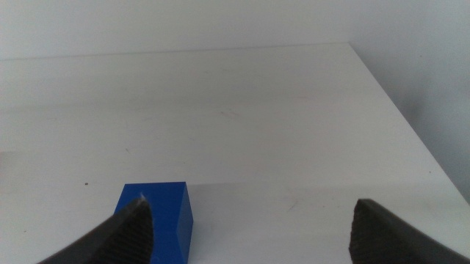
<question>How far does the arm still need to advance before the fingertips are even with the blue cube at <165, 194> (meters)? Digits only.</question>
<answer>0.13</answer>
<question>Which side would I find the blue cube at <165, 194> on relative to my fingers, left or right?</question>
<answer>left</answer>
